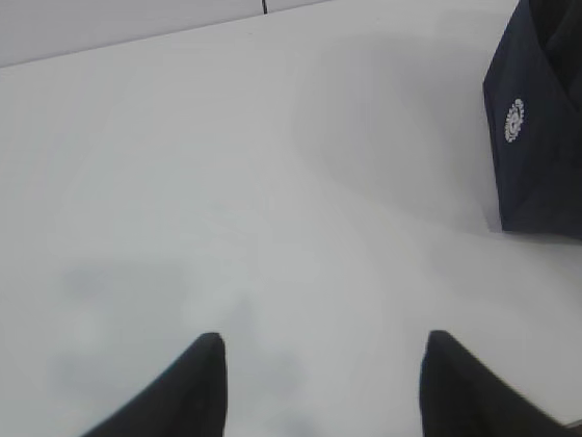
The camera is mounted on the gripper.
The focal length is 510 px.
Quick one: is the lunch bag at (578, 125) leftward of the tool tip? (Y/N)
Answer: N.
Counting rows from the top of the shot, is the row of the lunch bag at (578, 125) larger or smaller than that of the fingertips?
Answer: Smaller.
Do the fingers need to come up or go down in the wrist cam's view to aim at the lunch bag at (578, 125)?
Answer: up
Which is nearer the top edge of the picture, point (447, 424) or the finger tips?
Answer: The finger tips.
